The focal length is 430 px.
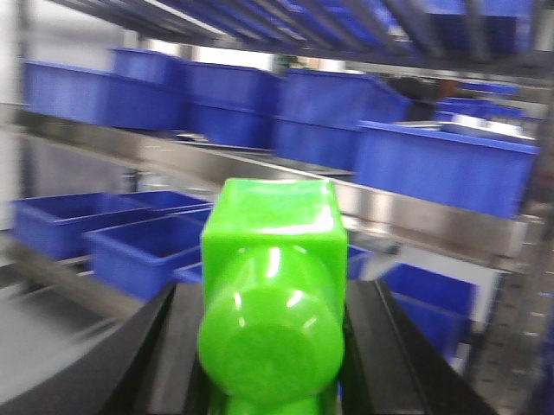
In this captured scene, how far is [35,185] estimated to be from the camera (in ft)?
6.190

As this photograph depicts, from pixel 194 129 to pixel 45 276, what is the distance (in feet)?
2.567

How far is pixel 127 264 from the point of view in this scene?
1.441 meters

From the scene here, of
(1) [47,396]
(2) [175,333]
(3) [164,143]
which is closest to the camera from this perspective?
(1) [47,396]

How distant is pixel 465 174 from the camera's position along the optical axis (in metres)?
0.924

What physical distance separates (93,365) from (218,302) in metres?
0.025

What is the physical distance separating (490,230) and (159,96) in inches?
46.98

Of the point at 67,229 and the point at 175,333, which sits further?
the point at 67,229

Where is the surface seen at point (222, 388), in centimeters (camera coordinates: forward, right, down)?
(8.9, -0.9, 4.1)

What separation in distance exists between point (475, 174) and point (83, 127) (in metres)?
1.170

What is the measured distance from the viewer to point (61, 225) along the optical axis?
5.186ft

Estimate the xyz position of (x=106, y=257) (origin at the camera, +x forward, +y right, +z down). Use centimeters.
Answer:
(148.5, -55.3, 23.7)

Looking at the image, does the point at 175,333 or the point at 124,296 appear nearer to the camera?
the point at 175,333

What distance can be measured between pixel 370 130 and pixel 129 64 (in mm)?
1209

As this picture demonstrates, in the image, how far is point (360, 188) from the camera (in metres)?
0.986

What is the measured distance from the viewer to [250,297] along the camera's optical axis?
8.4 centimetres

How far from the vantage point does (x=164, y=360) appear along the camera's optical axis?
0.091 metres

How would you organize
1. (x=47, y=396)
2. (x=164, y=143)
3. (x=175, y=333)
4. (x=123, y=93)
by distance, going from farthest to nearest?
1. (x=123, y=93)
2. (x=164, y=143)
3. (x=175, y=333)
4. (x=47, y=396)

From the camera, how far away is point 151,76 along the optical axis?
1.749 m

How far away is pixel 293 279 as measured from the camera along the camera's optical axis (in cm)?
8.6

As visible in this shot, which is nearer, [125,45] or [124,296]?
[124,296]

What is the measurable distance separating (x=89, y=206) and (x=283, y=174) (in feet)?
4.203

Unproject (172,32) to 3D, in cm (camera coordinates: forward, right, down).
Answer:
(213.3, -46.9, -77.4)
